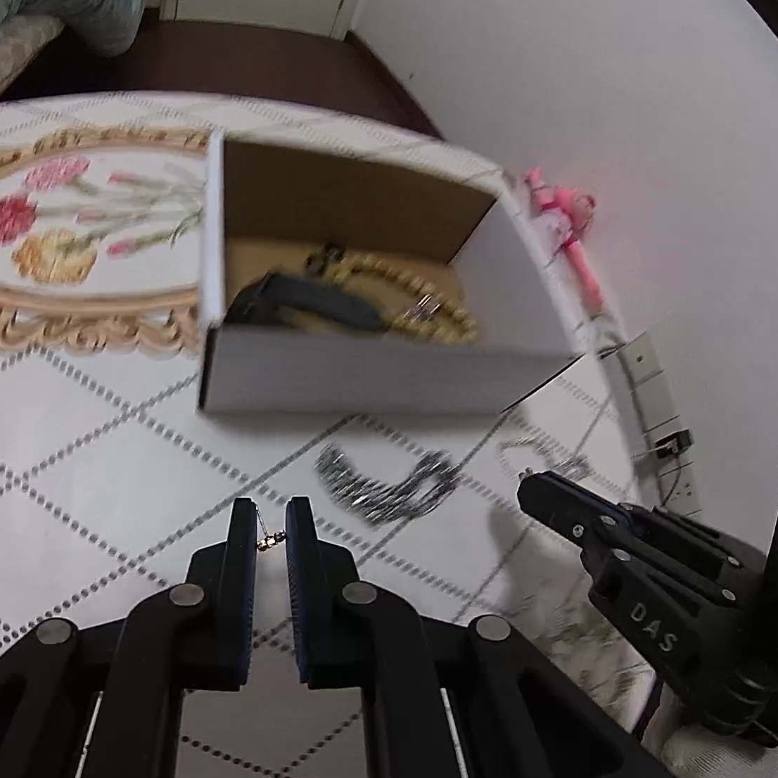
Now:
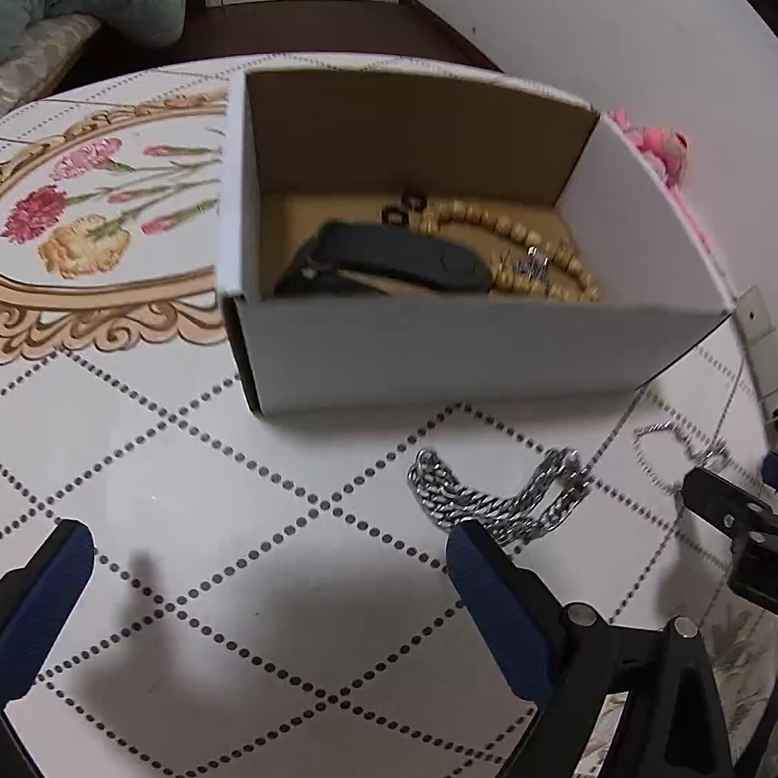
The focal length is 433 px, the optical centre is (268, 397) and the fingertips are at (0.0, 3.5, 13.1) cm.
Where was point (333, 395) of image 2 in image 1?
[263, 400]
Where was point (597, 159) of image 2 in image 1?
[488, 232]
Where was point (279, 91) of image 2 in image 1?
[250, 158]
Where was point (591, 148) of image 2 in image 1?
[485, 223]
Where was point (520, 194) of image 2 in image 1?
[423, 251]
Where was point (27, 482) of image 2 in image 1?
[4, 460]
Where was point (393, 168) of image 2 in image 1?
[323, 225]
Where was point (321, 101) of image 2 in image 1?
[277, 168]
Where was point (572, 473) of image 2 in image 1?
[444, 470]
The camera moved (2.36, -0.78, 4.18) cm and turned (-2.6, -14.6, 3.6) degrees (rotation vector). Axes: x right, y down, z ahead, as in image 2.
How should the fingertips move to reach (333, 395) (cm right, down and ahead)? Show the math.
Match in image 1: (263, 400)
Lens distortion: small
Without the rotation = (263, 400) rotated by (2.6, 14.6, -3.6) degrees = (375, 377)
Shift in x = 375 - 333 = 42 px
Pixels from centre = 375 - 268 = 107 px
Depth = (focal length * move right - pixels from centre * move ahead) / shift = (433 * 2.36 - 107 * 4.18) / 42 = (1021.88 - 447.26) / 42 = 574.62 / 42 = 13.7 cm
Right of the camera = (x - centre x) * depth / focal length = (333 - 268) * 13.7 / 433 = 2.1 cm
Down from the camera = (y - centre y) * depth / focal length = (395 - 397) * 13.7 / 433 = -0.1 cm
From the fingertips = (right, down, depth) - fingertips = (2.1, -0.1, 13.7) - (0.0, 3.5, 13.1) = (2.1, -3.6, 0.6) cm
Between the fingers? no
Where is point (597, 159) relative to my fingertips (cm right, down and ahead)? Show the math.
Match in image 1: (488, 232)
Lens distortion: too large to triangulate
Depth: about 13.9 cm
Right of the camera: about 15.9 cm
Down from the camera: about -11.5 cm
From the fingertips = (right, down, depth) - fingertips = (15.9, -11.5, 13.9) - (0.0, 3.5, 13.1) = (15.9, -15.0, 0.8) cm
Between the fingers? no
